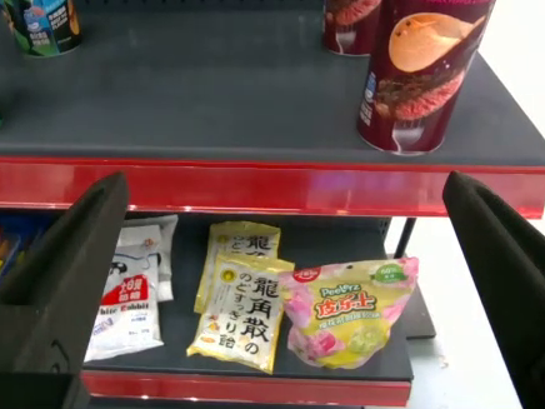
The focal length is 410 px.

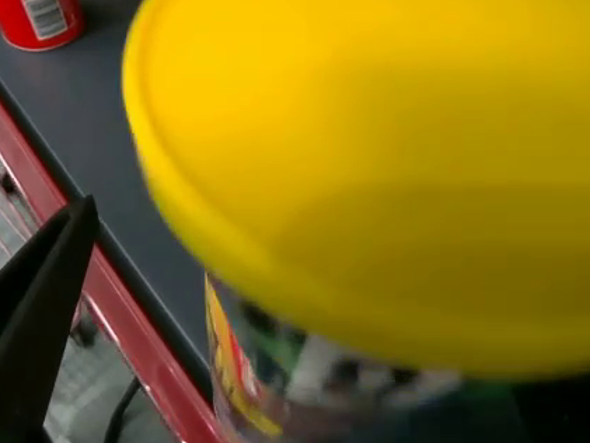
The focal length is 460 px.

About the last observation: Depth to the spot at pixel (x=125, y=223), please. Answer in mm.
The depth is 270 mm.
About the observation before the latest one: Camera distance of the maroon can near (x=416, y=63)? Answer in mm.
Close to 254 mm.
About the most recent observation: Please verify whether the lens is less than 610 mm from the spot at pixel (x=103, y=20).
yes
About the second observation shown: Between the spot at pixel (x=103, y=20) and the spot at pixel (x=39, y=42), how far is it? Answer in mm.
Close to 59 mm.
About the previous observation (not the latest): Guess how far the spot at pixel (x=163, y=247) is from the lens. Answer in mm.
Approximately 725 mm.
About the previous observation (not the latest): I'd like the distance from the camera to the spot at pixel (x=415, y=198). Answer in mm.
It's 311 mm away.
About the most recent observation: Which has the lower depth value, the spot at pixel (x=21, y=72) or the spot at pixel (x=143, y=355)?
The spot at pixel (x=143, y=355) is closer to the camera.
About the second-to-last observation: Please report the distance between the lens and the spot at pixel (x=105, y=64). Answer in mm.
About 411 mm.
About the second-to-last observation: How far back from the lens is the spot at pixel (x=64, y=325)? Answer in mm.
Close to 83 mm.
